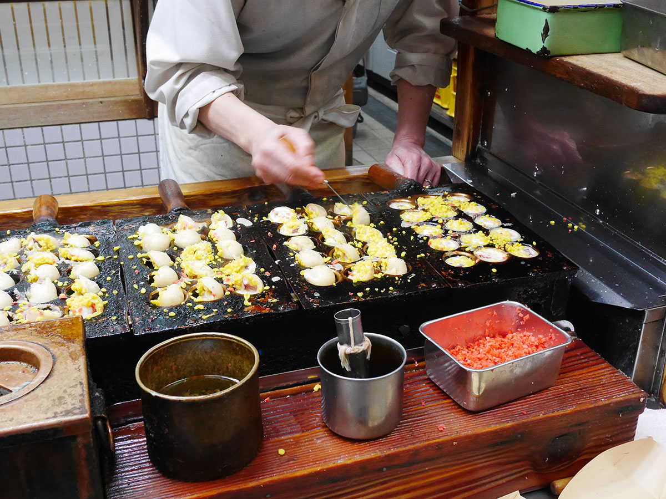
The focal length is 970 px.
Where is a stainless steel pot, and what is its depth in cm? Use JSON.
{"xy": [363, 393], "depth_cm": 103.7}
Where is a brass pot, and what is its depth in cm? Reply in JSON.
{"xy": [199, 411], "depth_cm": 97.5}
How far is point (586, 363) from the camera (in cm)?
120.5
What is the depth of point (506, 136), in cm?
171.2
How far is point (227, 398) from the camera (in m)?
0.980
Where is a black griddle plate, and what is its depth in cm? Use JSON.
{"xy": [482, 268], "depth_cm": 130.4}
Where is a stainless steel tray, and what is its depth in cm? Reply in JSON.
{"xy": [497, 375], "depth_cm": 110.0}
